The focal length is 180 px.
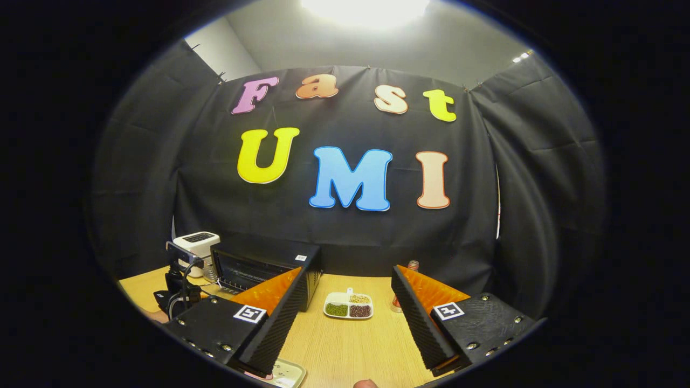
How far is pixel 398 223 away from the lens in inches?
27.63

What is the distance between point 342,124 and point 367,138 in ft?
0.47

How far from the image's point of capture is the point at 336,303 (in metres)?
0.46

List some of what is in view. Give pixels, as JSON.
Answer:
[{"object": "tray", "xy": [285, 373]}]

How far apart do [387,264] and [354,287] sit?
0.619 ft

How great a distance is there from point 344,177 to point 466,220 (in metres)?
0.63

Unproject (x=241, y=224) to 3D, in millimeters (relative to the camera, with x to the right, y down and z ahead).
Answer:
(-511, 145, 722)

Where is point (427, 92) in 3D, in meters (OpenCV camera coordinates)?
(0.483, -0.719, 0.767)

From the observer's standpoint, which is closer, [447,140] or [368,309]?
[368,309]

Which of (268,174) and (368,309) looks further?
(268,174)

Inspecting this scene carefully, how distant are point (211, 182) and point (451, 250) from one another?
1.27 meters

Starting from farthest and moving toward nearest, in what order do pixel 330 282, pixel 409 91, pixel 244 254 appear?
pixel 409 91 > pixel 330 282 > pixel 244 254

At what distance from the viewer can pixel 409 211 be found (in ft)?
2.31

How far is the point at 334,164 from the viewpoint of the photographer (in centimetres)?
71.7

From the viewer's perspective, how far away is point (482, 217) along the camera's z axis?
66.1 centimetres

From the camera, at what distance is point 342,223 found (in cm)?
70.9

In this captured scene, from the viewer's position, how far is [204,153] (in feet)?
2.28

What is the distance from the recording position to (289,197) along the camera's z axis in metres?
0.72
